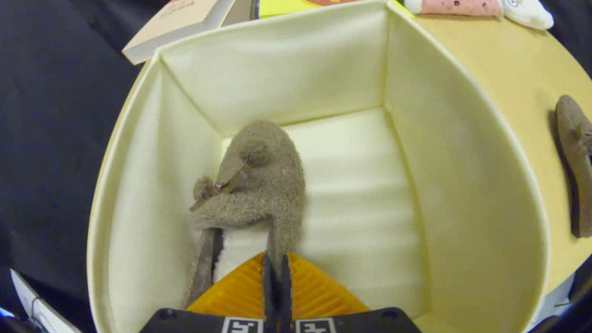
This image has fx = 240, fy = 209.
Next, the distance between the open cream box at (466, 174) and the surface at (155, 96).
21.0 cm

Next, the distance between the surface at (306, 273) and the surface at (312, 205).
10.7 cm

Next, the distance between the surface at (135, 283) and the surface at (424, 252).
21.4 cm

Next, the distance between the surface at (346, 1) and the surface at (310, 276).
45.0 cm

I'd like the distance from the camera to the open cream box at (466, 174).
11.0 cm

